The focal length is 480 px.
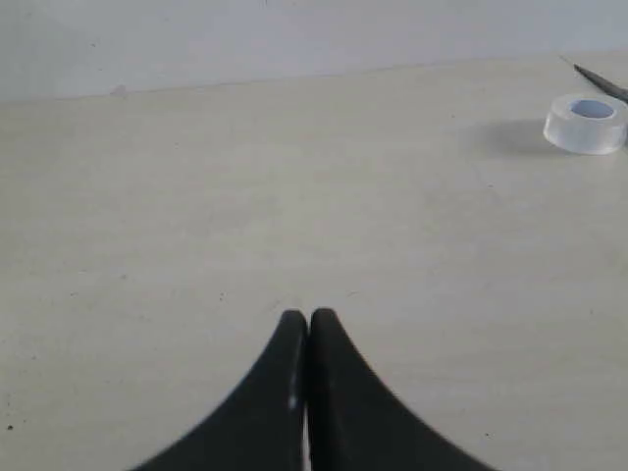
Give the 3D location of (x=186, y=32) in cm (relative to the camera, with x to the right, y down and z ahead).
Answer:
(-15.3, -22.2, 59.5)

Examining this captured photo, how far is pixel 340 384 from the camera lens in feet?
0.27

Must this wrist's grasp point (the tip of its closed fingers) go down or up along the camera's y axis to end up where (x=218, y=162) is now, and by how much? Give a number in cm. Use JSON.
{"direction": "up", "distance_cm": 8.4}

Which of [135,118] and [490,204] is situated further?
[135,118]

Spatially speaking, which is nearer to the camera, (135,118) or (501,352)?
(501,352)

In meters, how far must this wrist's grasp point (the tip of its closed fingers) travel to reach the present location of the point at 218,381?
0.18

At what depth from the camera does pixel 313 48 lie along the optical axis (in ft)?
2.02

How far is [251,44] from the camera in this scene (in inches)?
23.93

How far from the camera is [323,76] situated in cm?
63.7

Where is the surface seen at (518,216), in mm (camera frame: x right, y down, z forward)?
(160, 1, 379)

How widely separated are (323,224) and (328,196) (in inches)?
1.52

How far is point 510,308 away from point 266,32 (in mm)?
447

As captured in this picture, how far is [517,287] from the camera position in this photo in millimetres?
321

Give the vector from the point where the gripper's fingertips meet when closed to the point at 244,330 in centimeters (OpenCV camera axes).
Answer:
(-4.3, 4.2, 18.9)

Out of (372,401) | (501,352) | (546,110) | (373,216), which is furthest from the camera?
(546,110)

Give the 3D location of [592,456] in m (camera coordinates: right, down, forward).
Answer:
(0.133, 0.115, 0.232)

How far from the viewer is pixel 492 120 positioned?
506 mm

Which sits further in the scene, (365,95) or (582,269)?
(365,95)

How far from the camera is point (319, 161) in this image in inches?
18.42

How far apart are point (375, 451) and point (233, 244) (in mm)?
323

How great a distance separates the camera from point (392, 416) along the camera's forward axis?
0.239ft

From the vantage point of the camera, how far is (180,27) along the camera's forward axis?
59.1cm

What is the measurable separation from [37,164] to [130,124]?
10.9 centimetres

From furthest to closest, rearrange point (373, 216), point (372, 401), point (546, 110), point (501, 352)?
point (546, 110) > point (373, 216) > point (501, 352) > point (372, 401)

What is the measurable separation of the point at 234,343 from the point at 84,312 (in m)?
0.11

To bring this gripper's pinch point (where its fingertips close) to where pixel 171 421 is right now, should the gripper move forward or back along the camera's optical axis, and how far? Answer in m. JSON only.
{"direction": "forward", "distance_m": 0.143}

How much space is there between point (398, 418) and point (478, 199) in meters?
0.35
